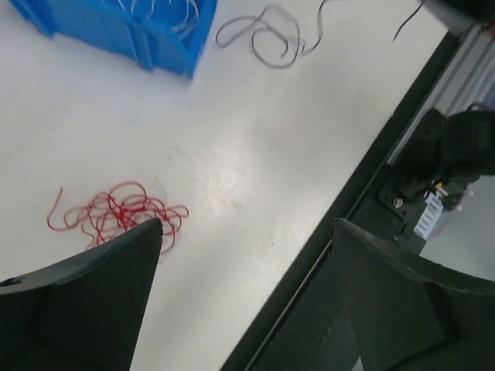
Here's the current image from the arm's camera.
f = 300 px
**How far should I advance the hand so its fingertips are level with the blue divided bin at pixel (148, 31)? (Unit: mm) Just the number.**
260

**Side offset from my fingertips to the blue divided bin at pixel (148, 31)? (Unit: mm) Just the number. Use signs: + is left.**
+108

